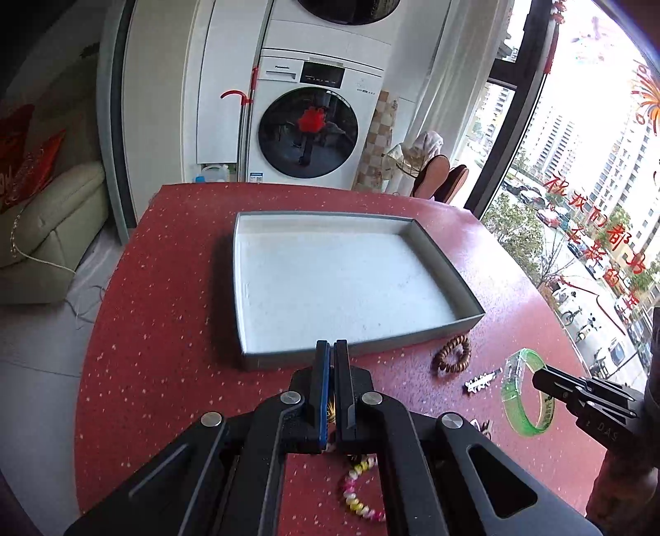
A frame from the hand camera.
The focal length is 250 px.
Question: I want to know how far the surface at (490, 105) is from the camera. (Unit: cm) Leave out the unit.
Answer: 96.3

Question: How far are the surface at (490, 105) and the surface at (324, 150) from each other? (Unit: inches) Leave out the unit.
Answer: 39.5

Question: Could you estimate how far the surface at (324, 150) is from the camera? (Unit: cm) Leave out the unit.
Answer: 119.9

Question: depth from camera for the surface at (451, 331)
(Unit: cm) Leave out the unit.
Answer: 29.8

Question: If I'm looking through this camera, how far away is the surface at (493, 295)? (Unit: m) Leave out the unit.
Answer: 0.392

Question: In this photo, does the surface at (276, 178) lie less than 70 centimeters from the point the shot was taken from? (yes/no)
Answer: no

